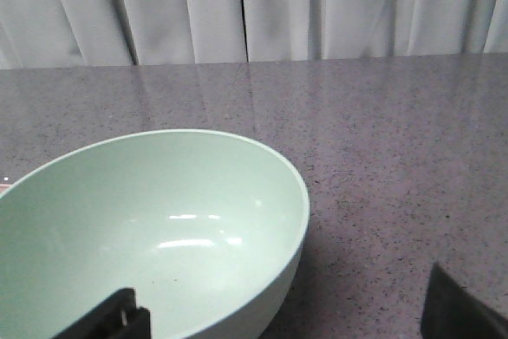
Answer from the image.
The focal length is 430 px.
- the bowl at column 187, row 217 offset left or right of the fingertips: Left 3.0 inches
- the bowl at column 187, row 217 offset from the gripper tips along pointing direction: 9.0 inches
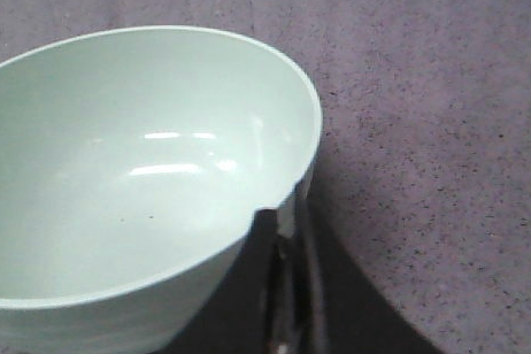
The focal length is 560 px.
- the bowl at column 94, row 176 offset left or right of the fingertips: Left 4.7 inches
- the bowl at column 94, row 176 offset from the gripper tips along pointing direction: 8.4 inches
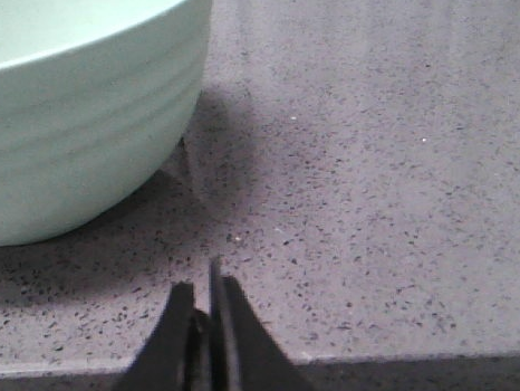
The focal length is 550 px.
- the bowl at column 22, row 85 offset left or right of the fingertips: Left 2.0 inches
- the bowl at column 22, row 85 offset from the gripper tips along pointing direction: 2.1 inches
